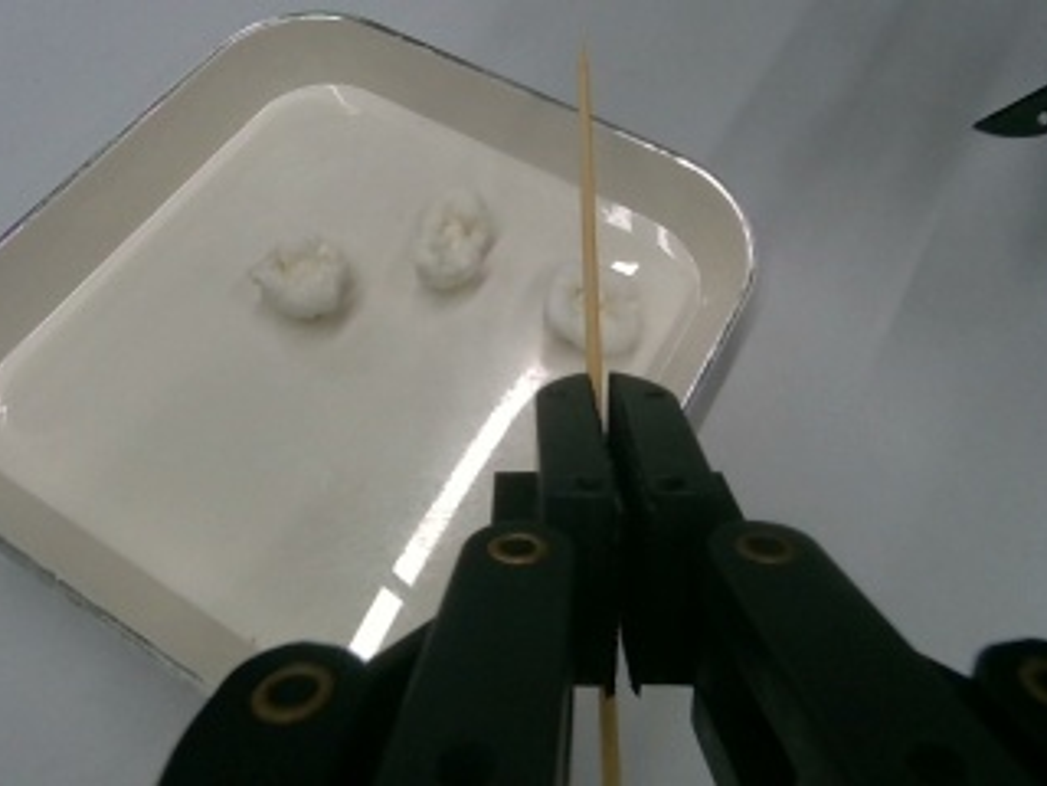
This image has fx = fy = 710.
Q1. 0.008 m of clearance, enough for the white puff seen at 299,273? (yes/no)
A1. No

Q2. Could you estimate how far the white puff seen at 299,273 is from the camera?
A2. Approximately 0.160 m

